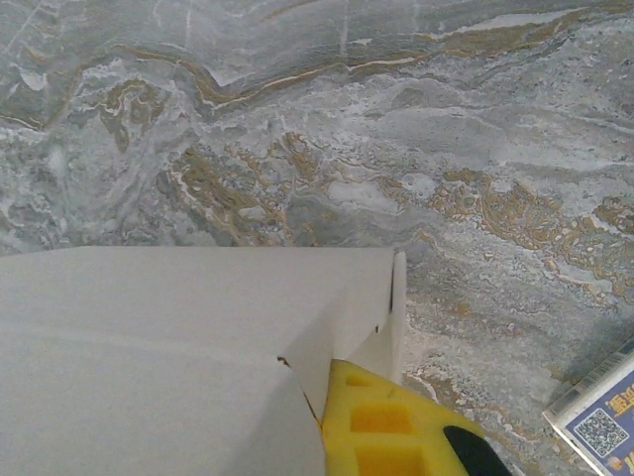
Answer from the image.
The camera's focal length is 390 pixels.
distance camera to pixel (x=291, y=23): 23cm.
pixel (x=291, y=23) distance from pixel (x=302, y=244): 13cm.
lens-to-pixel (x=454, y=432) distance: 6cm.
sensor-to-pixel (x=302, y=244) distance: 21cm.
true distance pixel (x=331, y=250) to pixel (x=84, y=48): 24cm.
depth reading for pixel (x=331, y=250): 20cm.
